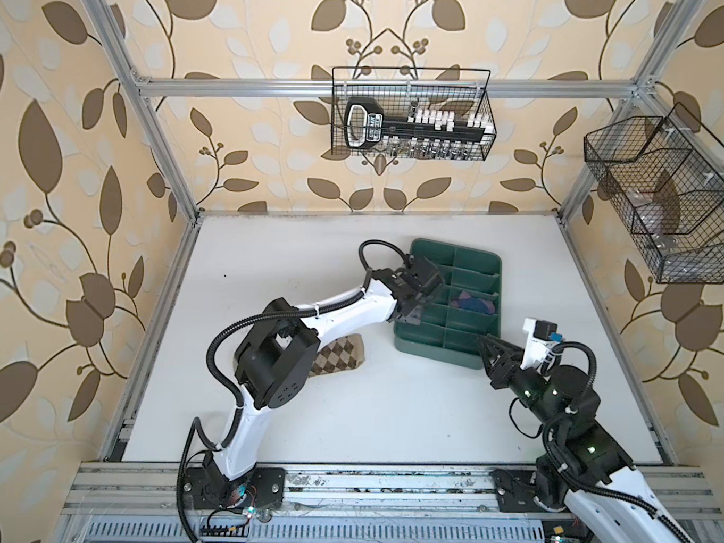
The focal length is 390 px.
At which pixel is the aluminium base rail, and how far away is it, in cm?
(111, 504), 74.0 cm
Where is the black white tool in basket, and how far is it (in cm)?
(422, 133), 84.0 cm
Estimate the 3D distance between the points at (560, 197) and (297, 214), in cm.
82.3
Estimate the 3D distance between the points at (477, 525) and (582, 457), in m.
0.268
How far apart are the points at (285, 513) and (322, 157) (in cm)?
84.5
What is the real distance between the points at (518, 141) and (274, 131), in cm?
65.4
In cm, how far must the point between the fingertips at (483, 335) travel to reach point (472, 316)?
14.1
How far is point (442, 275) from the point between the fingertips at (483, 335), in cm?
15.6
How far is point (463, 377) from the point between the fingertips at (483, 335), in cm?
16.4
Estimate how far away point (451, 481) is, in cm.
76.6
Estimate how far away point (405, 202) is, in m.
1.238
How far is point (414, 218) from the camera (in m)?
1.219
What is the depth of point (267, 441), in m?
0.816
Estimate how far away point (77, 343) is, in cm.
76.7
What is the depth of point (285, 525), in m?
0.717
